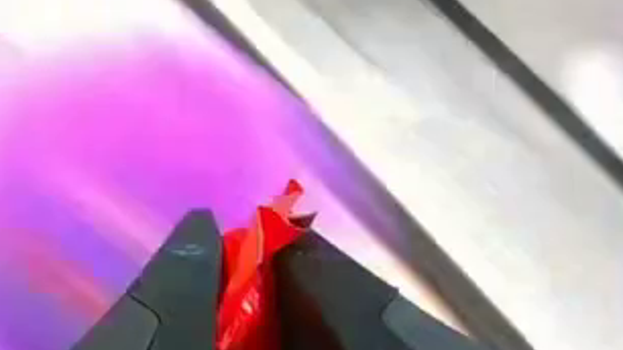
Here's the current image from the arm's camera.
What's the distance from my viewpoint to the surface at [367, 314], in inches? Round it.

3 inches

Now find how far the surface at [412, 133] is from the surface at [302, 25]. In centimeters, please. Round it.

36 centimeters

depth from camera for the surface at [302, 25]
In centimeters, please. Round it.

160 centimeters

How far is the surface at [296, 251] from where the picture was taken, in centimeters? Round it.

9 centimeters

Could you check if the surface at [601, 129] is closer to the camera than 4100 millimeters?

yes

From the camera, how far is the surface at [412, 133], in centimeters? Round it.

155 centimeters

